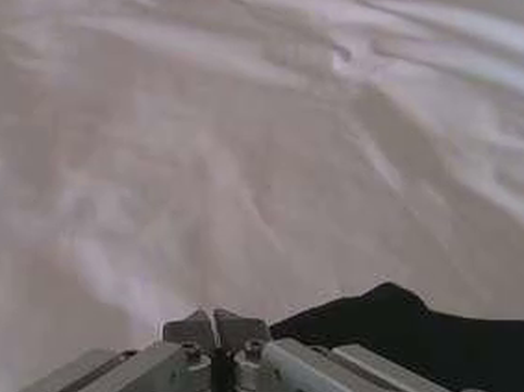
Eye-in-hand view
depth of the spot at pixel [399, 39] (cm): 69.1
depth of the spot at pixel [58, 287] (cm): 42.6
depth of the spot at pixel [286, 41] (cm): 69.4
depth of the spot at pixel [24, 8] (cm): 71.5
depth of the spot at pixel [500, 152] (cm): 57.2
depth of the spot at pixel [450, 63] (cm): 66.4
